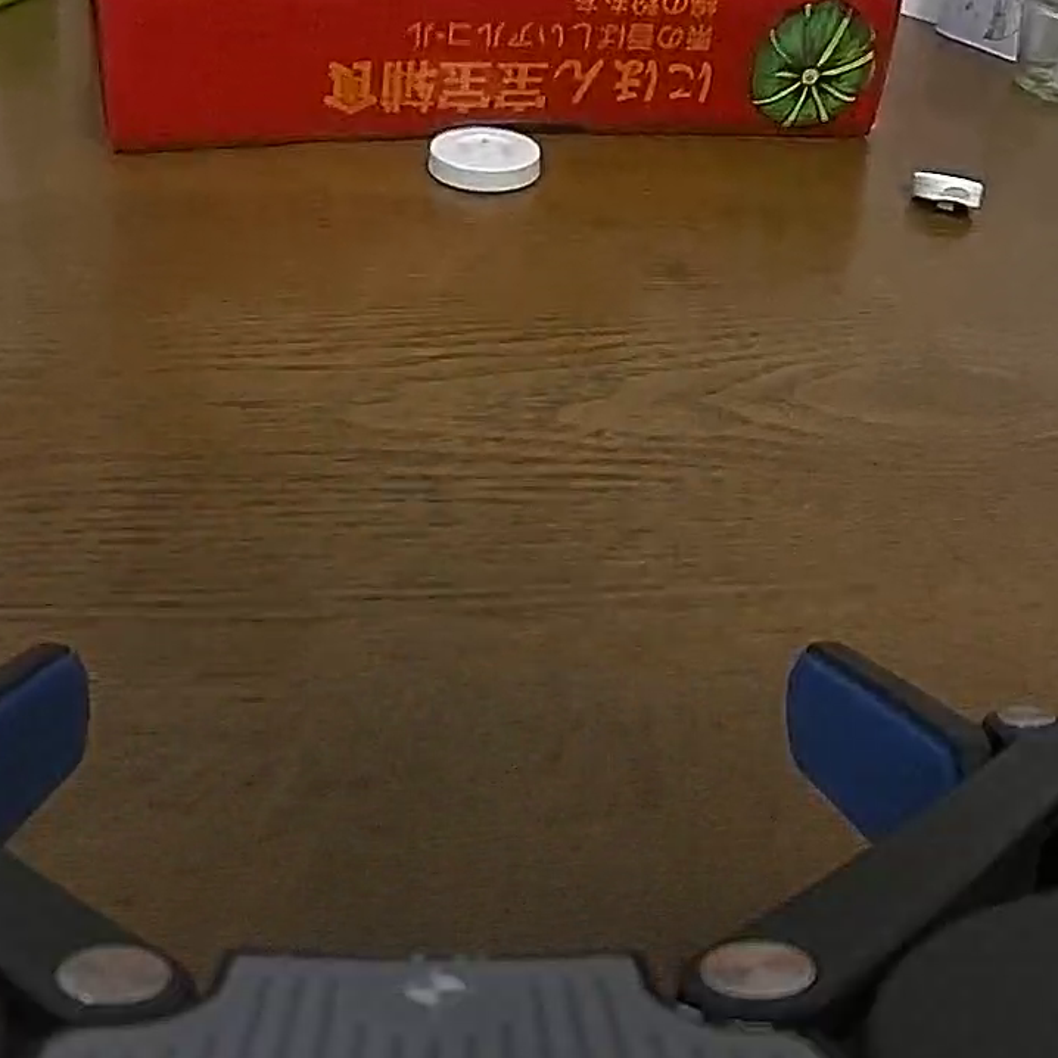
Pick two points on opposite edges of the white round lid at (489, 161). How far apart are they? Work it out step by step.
Real size ≈ 4.0 cm
Endpoints: (428, 161), (541, 161)
Apparent size = 541 - 428 = 113 px
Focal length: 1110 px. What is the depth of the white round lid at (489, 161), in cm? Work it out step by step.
Distance = focal length × real size / apparent size = 1110 × 4.0 / 113 = 39.3 cm
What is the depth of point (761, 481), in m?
0.259
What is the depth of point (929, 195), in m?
0.388
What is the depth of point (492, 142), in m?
0.397
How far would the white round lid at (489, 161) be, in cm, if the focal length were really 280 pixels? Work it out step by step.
Distance = focal length × real size / apparent size = 280 × 4.0 / 113 = 9.9 cm
